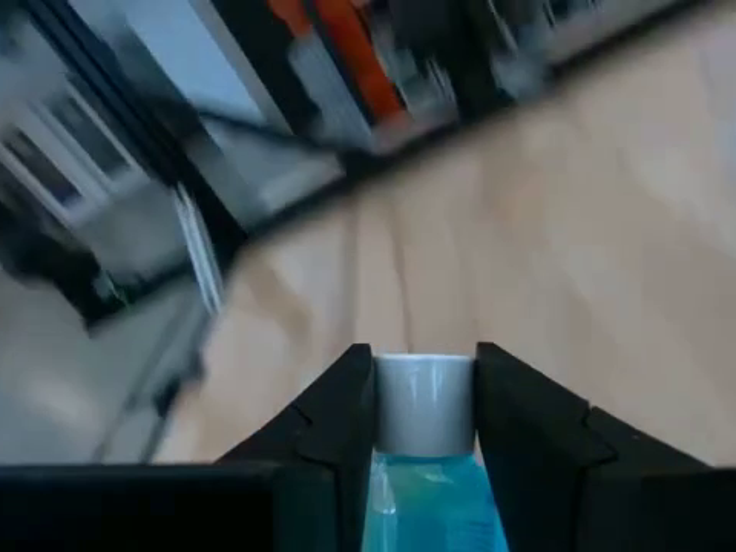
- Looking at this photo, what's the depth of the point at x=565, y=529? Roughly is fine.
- 6 centimeters
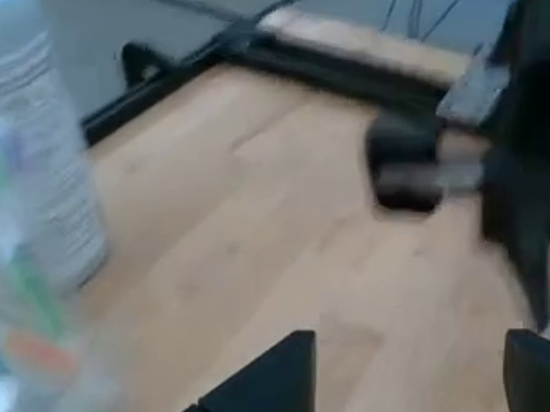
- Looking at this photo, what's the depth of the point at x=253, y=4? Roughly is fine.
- 313 centimeters
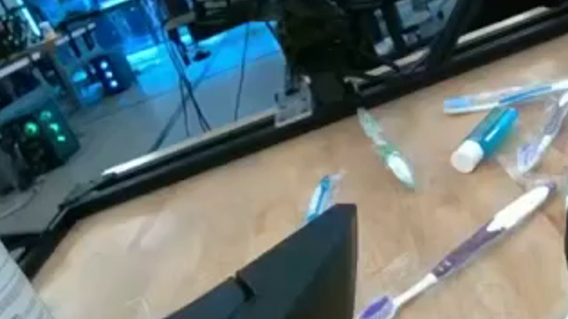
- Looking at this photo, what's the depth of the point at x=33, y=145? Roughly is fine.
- 481 centimeters
